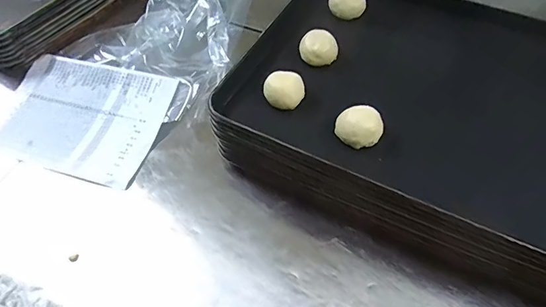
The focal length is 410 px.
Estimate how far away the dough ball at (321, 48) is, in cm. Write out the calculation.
Endpoints: (298, 48), (338, 48)
True span ≈ 6.1 cm
Span in pixels = 338 − 298 = 40 px
Depth = focal length × true span / span in pixels = 410 × 6.1 / 40 = 62.5 cm
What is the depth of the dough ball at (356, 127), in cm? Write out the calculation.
Endpoints: (334, 127), (383, 127)
True span ≈ 6.5 cm
Span in pixels = 383 − 334 = 49 px
Depth = focal length × true span / span in pixels = 410 × 6.5 / 49 = 54.4 cm
